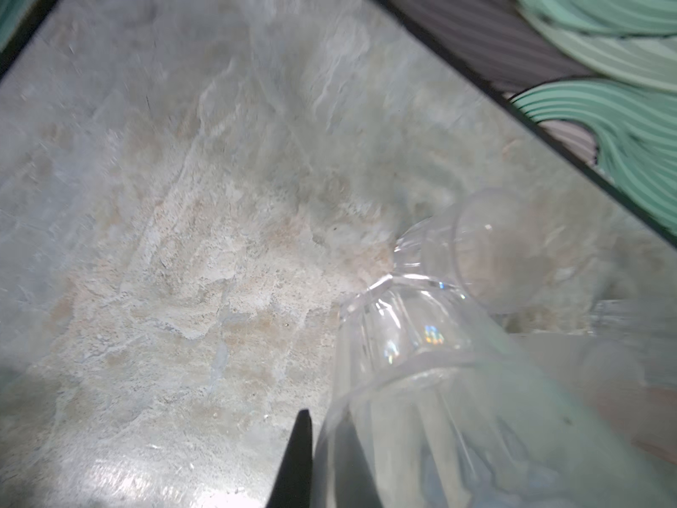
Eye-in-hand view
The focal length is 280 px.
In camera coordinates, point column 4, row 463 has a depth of 17 centimetres.
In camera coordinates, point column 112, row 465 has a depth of 19 centimetres.
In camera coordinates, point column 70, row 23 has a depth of 21 centimetres.
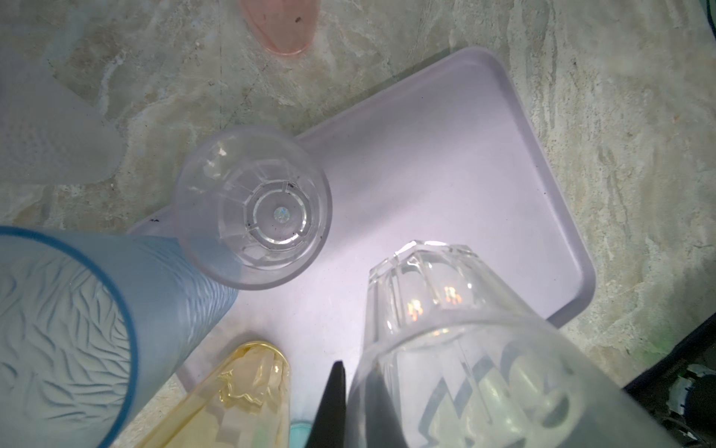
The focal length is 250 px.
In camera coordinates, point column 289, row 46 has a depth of 22 centimetres.
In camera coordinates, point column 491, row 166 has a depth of 25 centimetres.
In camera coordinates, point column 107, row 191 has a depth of 21 centimetres.
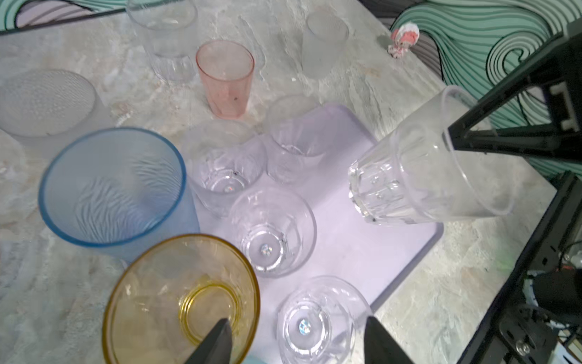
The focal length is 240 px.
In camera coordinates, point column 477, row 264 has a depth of 35 centimetres.
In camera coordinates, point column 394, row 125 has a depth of 44 centimetres.
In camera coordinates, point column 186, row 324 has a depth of 25 centimetres.
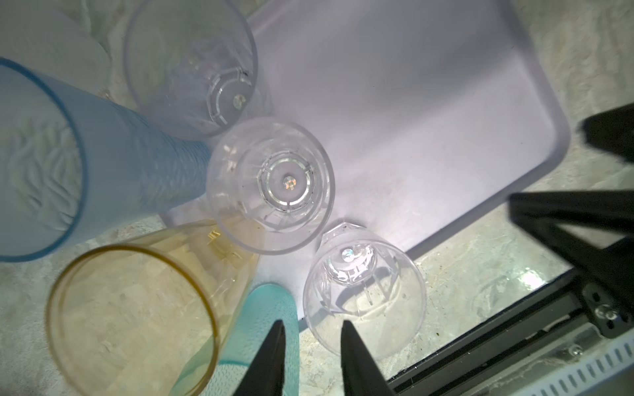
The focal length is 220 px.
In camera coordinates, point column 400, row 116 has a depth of 22 centimetres.
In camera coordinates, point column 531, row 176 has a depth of 22 centimetres.
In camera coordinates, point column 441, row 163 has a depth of 22 centimetres.
